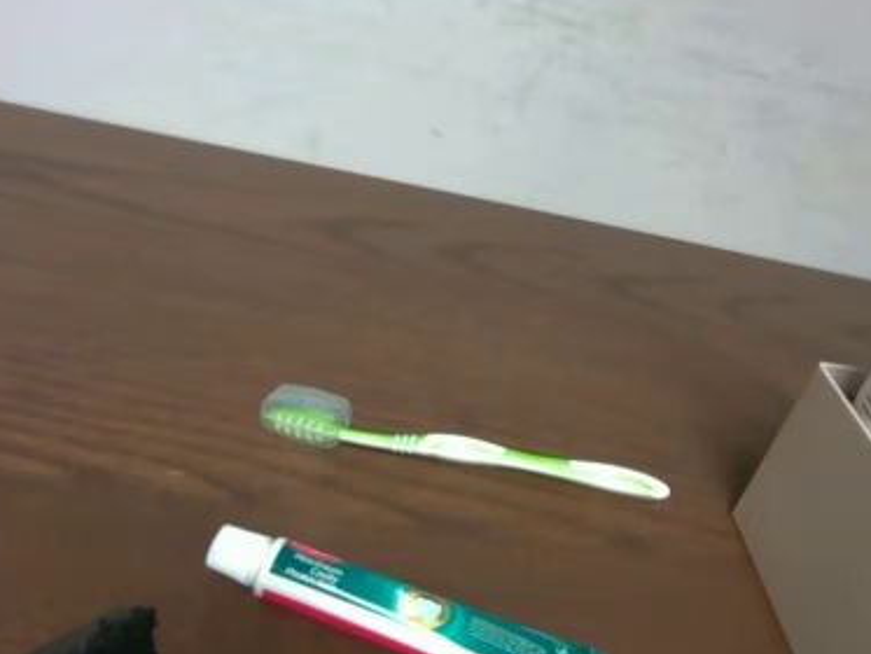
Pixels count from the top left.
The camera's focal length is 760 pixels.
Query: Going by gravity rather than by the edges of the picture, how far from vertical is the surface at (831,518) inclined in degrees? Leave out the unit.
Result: 3
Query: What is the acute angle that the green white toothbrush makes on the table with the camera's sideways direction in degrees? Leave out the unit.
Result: 8
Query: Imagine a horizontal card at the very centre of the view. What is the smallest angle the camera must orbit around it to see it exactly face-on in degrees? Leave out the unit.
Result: 58
